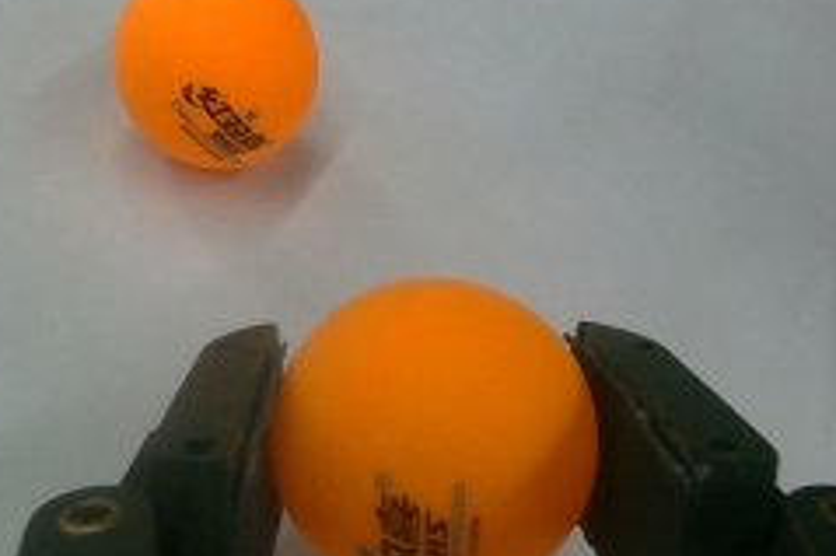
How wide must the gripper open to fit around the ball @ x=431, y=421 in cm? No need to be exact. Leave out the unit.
3

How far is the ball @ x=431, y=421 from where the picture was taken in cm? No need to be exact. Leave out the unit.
7

